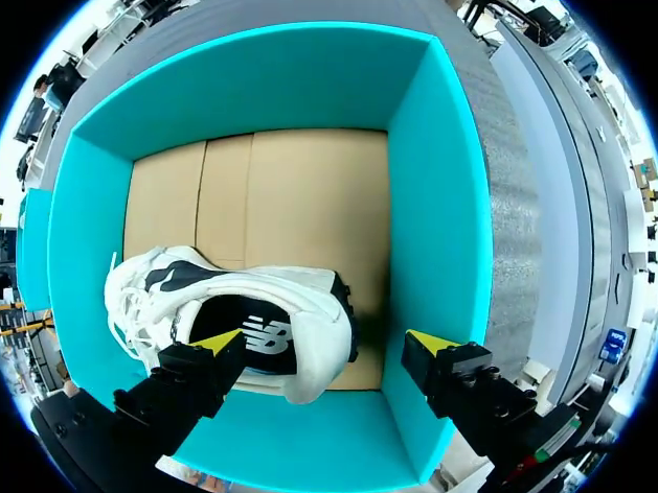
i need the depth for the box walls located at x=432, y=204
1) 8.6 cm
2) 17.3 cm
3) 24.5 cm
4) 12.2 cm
4

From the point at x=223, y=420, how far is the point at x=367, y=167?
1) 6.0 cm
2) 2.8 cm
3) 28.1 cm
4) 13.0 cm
3

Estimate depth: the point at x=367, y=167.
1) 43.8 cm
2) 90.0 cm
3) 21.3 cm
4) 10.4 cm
3

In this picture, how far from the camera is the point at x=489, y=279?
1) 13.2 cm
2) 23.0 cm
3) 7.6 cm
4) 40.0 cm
3

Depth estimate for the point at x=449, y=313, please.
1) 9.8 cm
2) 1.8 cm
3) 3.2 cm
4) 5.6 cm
1

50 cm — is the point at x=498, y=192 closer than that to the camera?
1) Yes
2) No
1

